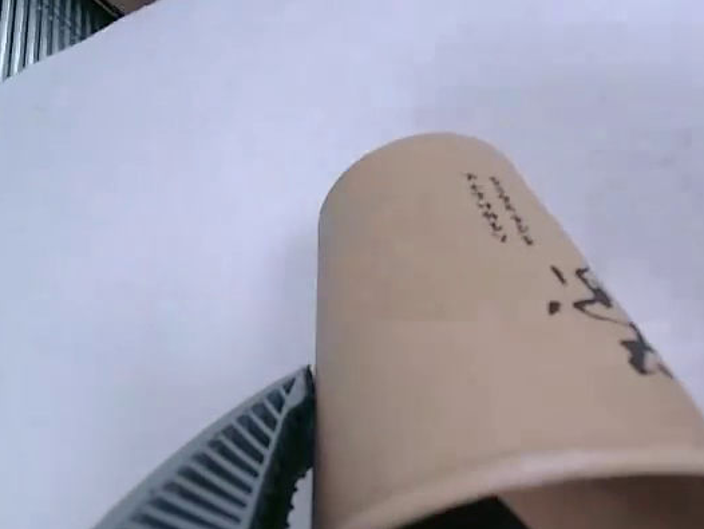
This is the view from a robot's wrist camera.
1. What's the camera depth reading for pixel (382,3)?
About 257 millimetres.
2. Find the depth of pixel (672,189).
Around 191 millimetres.
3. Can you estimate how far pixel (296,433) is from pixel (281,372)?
Straight line: 98 millimetres.
